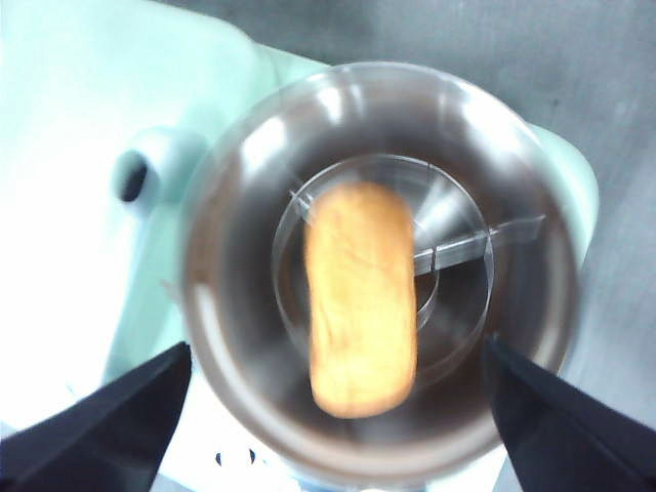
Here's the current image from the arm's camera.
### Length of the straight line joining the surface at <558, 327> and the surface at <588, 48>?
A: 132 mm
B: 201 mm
B

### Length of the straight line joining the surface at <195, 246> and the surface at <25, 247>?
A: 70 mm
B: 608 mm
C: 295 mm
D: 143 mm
D

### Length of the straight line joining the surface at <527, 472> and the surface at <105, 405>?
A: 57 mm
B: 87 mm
B

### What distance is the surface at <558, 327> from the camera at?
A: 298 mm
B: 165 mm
B

